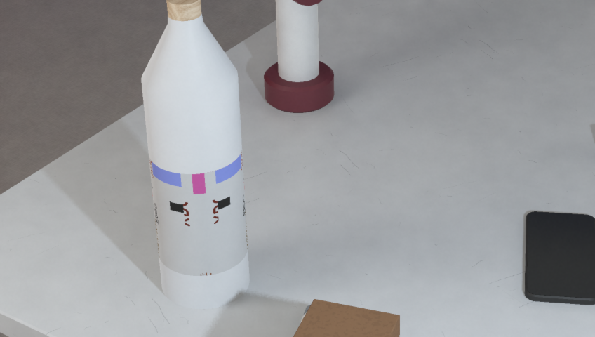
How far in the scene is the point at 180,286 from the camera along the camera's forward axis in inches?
51.95

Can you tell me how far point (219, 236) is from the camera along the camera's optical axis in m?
1.289

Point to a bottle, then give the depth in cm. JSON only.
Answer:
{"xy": [196, 163], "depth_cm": 124.0}

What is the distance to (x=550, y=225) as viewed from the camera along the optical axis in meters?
1.418

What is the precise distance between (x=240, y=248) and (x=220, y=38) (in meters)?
2.125

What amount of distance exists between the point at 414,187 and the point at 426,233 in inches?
3.50

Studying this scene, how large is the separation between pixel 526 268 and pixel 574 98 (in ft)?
1.228

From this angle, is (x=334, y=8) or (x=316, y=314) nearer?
(x=316, y=314)

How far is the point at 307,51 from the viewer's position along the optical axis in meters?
1.626

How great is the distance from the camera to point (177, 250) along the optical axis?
129.6cm

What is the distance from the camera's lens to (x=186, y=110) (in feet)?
3.972

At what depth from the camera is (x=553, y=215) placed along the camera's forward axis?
1.434 m

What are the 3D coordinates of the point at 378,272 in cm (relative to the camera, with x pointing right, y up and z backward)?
(8.2, -10.4, -137.1)

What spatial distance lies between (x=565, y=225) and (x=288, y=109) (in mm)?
392

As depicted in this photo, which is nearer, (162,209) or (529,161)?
(162,209)

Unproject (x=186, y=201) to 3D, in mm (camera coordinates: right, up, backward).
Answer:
(-103, -30, -1262)

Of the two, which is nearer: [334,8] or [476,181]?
[476,181]

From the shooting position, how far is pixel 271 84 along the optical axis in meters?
1.646
